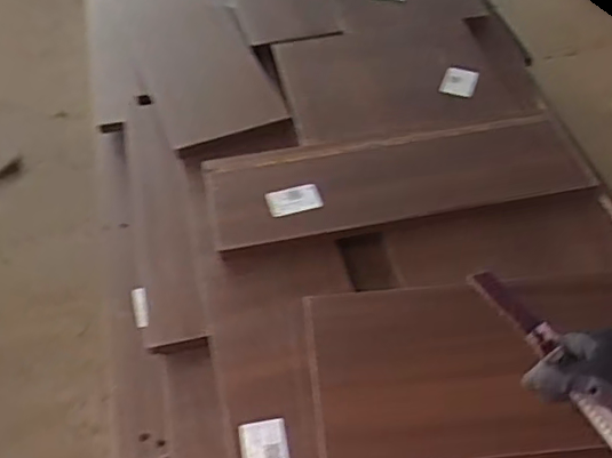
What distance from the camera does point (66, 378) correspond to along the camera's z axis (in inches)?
60.80

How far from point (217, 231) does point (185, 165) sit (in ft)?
0.410

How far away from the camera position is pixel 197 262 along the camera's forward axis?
0.824 metres

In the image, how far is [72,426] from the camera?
1.469 metres

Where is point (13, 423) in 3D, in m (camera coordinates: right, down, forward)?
(-0.643, 0.427, 1.464)

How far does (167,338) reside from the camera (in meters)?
0.751

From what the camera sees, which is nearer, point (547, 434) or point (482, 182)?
point (547, 434)

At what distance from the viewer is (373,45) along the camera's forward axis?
3.593 feet

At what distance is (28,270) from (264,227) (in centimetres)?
122.4

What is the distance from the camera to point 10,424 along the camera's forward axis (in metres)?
1.463

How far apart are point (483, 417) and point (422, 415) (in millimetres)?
60

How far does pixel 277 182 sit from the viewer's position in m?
0.865

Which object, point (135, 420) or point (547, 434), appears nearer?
point (547, 434)

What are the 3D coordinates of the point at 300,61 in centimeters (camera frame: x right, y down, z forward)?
(-0.9, -27.2, 108.2)

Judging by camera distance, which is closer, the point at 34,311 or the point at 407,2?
the point at 407,2

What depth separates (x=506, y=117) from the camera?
3.289 ft

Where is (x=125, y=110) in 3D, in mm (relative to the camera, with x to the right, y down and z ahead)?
(-286, -188, 1057)

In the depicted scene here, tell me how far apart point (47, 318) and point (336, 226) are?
3.737 ft

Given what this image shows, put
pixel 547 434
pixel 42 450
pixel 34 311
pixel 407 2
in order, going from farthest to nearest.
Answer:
1. pixel 34 311
2. pixel 42 450
3. pixel 407 2
4. pixel 547 434

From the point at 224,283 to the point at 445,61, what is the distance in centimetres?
55.3

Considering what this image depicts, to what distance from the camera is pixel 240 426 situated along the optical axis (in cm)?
67.2

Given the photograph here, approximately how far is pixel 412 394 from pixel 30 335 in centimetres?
130.5

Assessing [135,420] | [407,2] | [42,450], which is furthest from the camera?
[42,450]
